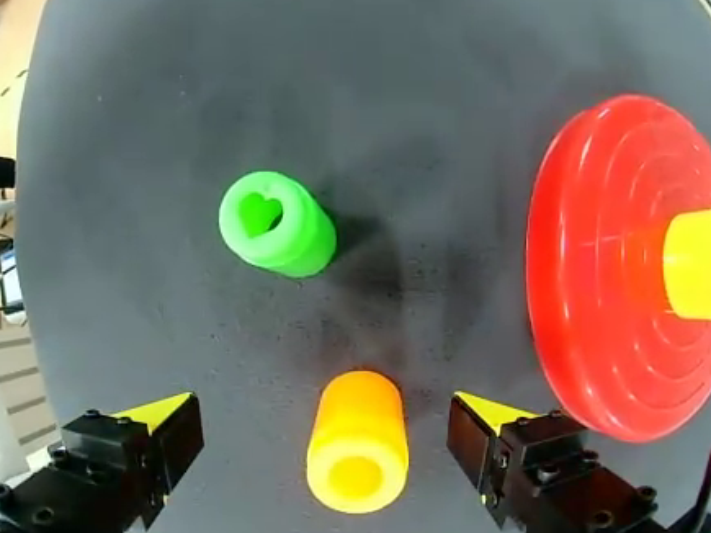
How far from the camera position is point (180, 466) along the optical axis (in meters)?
0.082

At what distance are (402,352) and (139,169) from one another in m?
0.141

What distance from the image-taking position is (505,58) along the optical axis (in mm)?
128

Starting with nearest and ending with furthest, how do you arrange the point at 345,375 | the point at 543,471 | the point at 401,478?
1. the point at 543,471
2. the point at 401,478
3. the point at 345,375

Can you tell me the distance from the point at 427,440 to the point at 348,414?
0.175 ft

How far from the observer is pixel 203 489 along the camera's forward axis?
127 mm

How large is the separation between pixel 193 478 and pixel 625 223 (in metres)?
0.215

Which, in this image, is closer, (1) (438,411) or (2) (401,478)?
(2) (401,478)

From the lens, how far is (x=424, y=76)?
129mm

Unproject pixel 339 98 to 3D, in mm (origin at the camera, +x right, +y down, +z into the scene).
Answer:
(-6, -69, 130)

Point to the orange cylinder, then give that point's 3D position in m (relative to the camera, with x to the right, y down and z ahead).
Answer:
(357, 442), at (0.001, 0.042, 0.075)

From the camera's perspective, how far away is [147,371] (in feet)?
0.428

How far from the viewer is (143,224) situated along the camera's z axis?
0.133m

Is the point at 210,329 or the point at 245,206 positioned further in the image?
the point at 210,329

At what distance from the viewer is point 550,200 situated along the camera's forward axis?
113 mm

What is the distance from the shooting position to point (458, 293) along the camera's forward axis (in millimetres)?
125

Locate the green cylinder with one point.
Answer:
(277, 221)

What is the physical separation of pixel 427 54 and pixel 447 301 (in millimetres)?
106

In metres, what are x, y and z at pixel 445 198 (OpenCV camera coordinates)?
(0.034, -0.026, 0.127)
